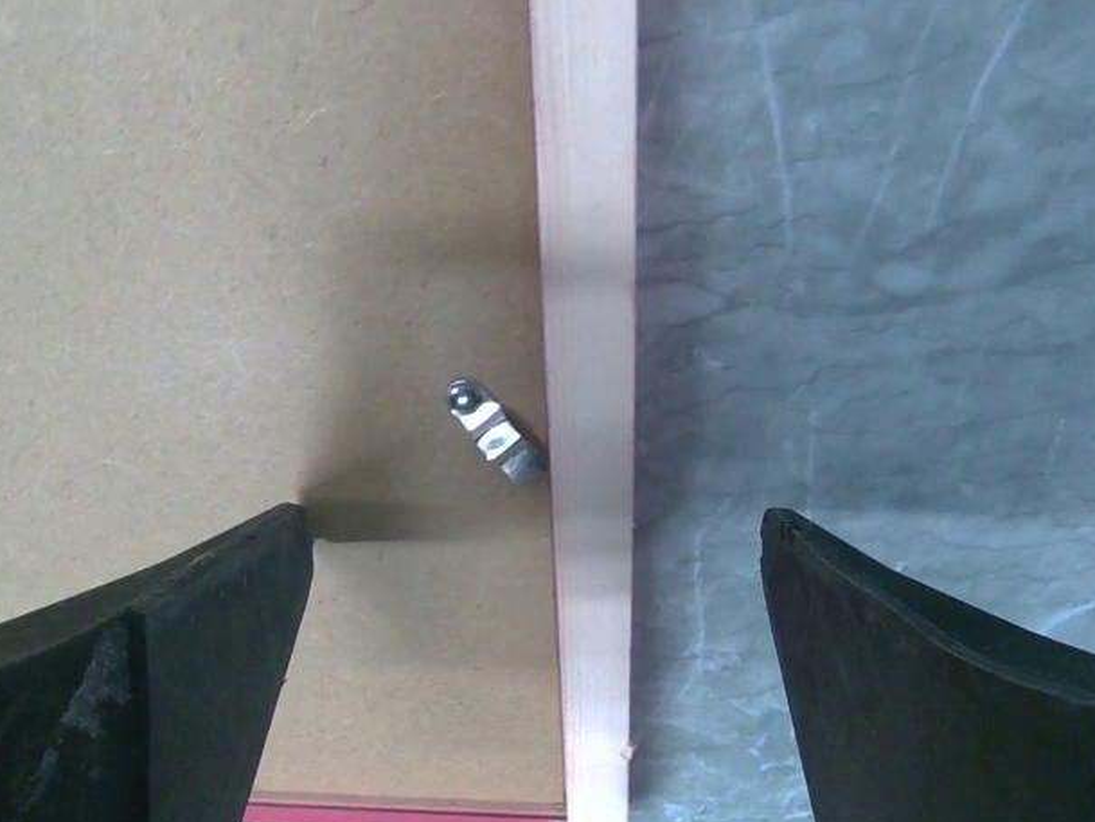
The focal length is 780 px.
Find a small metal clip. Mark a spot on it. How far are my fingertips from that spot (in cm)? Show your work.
Where the fingertips would meet: at (532, 522), depth ~ 14.9 cm
Small metal clip: at (502, 445), depth ~ 15.1 cm
Ahead = object depth - fingertip depth = 15.1 - 14.9 = 0.2 cm
Right of the fingertips ~ -0.6 cm
Down from the fingertips ~ -1.5 cm
Straight-line distance = sqrt(ahead**2 + right**2 + down**2) = sqrt(0.2**2 + (-0.6)**2 + (-1.5)**2) = 1.6 cm
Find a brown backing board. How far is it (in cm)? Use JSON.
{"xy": [164, 216], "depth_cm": 13.5}
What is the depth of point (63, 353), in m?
0.15
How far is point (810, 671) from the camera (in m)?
0.12
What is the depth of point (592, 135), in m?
0.12
